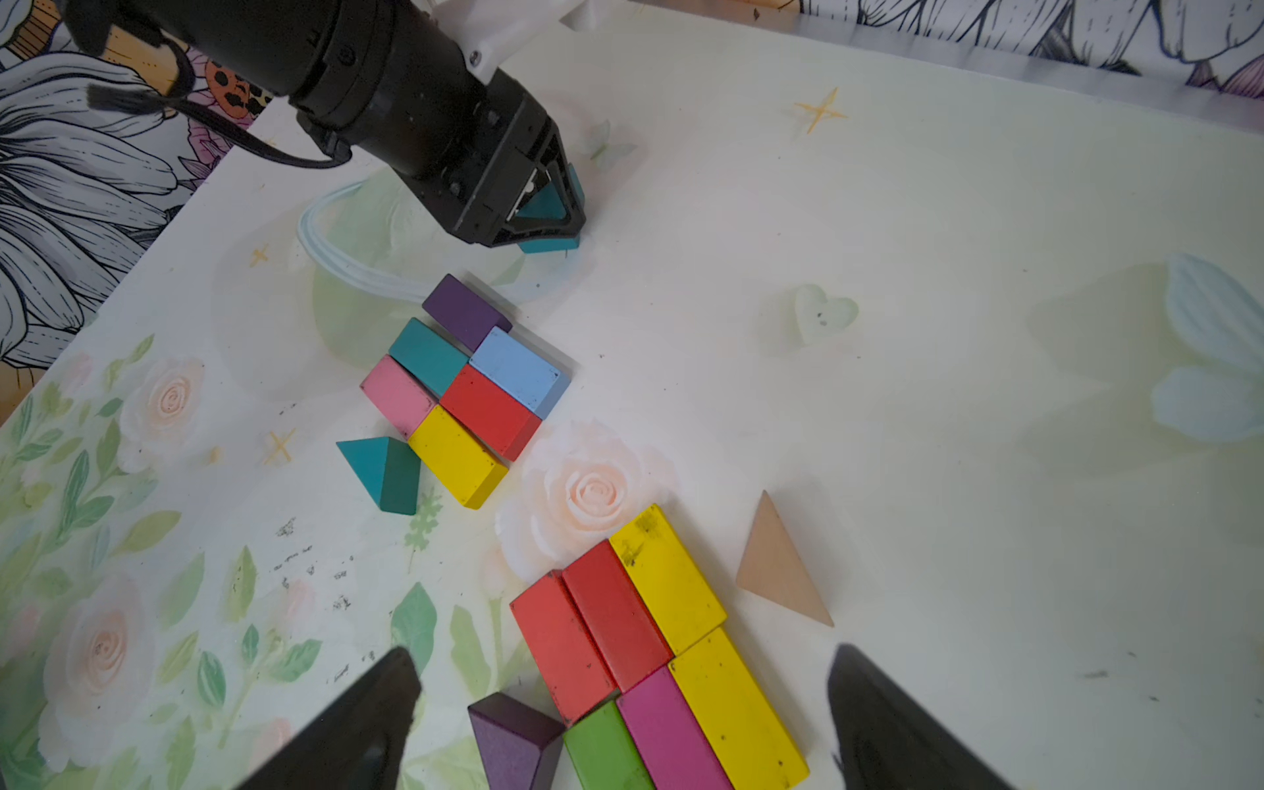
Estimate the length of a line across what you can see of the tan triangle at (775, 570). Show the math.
Real size ~ 2.8 cm
Opposite edges: (741, 588), (800, 557)
Size in pixels = sqrt((800 - 741)**2 + (588 - 557)**2) = 67 px
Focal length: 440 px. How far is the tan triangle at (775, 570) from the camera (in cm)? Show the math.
Depth = focal length * real size / size in pixels = 440 * 2.8 / 67 = 18.4 cm
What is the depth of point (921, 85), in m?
0.269
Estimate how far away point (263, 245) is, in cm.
39.3
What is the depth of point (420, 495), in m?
0.278
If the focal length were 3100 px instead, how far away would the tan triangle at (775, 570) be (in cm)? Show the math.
Depth = focal length * real size / size in pixels = 3100 * 2.8 / 67 = 129.6 cm
